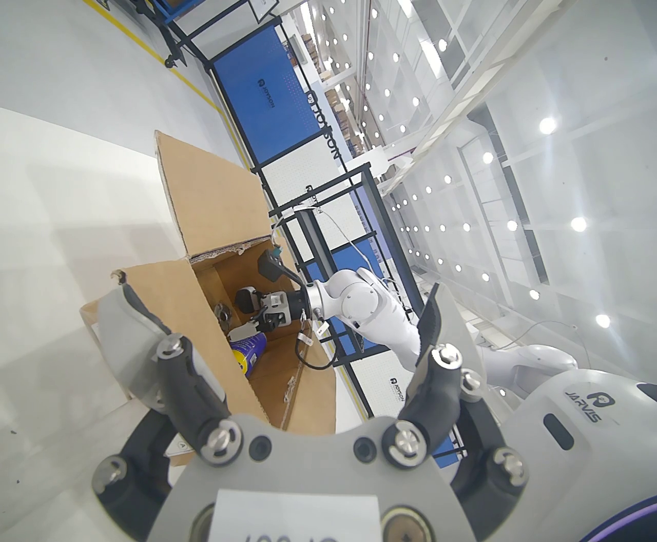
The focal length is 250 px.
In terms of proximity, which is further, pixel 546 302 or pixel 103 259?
pixel 546 302

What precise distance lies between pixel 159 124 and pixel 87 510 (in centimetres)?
225.2

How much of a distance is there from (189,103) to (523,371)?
10.244ft

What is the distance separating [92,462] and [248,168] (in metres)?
3.460

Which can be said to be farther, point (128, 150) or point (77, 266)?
point (128, 150)

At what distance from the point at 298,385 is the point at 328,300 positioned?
155mm

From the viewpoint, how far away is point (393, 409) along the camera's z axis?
10.550ft

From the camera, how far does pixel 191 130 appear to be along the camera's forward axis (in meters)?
2.172

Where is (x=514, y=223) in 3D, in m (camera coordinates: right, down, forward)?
(3.710, -0.972, 4.386)

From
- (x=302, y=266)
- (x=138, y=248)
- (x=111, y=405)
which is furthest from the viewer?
(x=302, y=266)

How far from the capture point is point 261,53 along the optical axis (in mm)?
2984

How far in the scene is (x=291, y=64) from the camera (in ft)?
9.656

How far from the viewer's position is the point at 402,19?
12.423 feet

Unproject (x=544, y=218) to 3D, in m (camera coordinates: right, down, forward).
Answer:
(3.889, -0.954, 3.926)

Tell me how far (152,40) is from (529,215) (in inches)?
227.57

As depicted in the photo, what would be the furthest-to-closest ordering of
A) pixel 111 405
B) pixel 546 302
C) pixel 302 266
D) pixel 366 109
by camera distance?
1. pixel 366 109
2. pixel 546 302
3. pixel 302 266
4. pixel 111 405

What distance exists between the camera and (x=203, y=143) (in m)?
2.311

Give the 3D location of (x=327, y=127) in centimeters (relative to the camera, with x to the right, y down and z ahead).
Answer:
(17.0, -183.3, 300.1)

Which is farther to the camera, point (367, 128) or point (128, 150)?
point (367, 128)

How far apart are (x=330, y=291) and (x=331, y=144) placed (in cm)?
308.0

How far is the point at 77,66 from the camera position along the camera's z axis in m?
1.165

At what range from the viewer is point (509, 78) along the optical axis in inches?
136.00

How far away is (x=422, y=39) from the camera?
3796 millimetres
